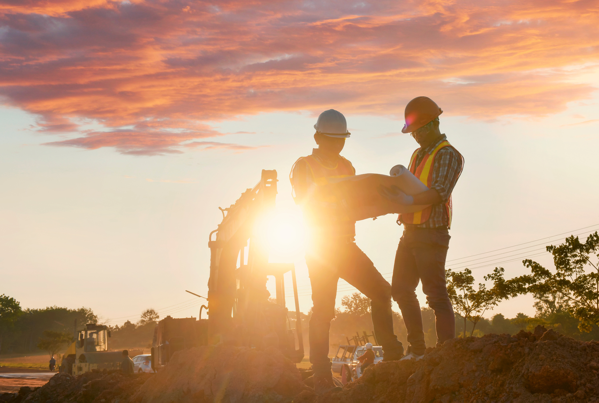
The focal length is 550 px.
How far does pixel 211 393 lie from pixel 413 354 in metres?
2.07

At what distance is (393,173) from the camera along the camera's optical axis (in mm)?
4516

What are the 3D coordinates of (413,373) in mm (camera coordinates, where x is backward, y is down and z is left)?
(-3965, 1238, -824)

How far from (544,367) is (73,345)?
93.3ft

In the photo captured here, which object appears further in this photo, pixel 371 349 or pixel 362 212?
pixel 371 349

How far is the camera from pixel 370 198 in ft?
15.2

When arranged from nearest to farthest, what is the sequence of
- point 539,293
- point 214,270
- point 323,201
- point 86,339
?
point 323,201, point 214,270, point 86,339, point 539,293

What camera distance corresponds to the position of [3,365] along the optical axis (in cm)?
5881

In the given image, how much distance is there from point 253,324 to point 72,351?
67.0ft

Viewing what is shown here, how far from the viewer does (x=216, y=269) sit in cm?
1212

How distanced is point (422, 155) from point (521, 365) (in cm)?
220

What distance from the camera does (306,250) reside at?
5059mm

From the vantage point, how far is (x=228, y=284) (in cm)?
1162

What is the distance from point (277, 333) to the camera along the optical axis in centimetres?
1210

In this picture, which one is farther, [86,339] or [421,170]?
[86,339]

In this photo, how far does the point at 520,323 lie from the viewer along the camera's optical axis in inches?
1513

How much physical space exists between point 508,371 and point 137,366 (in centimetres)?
2710

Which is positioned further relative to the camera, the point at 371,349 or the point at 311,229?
the point at 371,349

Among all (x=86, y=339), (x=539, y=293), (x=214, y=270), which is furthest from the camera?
(x=539, y=293)

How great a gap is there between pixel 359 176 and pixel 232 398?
2.38m

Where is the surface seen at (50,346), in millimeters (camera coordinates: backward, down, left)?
(-73500, 19462, 33334)

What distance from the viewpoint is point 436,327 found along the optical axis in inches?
179

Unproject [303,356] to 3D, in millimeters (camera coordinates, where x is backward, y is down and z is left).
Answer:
(-12984, 3663, -83)
